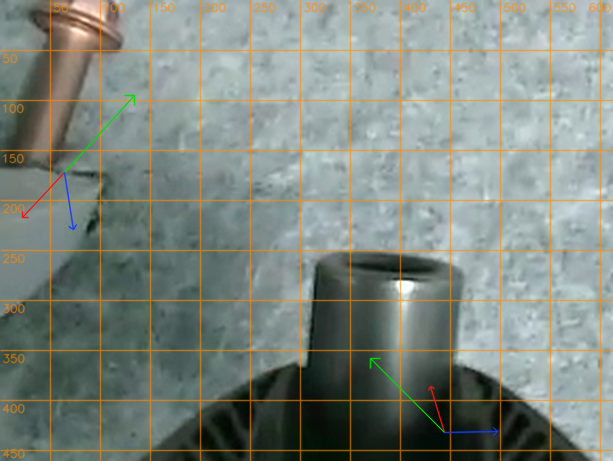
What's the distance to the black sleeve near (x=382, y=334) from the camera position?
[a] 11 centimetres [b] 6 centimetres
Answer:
a
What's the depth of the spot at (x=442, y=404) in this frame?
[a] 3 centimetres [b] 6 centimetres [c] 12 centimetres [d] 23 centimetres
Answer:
c
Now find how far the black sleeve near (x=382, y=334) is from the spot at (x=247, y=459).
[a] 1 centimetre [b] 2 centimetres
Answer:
b
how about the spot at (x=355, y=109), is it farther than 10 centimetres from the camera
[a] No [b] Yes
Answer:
b
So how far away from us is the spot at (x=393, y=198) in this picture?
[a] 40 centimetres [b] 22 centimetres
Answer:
b
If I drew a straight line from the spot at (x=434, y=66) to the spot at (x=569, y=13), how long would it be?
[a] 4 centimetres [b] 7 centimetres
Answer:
a
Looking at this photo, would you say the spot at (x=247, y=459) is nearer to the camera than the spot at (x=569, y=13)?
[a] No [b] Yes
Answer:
b
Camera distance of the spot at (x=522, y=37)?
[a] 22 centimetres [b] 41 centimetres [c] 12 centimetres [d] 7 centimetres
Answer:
a
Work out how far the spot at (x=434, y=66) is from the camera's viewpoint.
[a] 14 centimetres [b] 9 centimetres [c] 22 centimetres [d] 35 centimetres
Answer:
c
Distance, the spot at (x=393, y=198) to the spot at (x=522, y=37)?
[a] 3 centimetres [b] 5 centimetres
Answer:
b
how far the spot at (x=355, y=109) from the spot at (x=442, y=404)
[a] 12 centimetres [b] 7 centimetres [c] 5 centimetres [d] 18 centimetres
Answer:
a
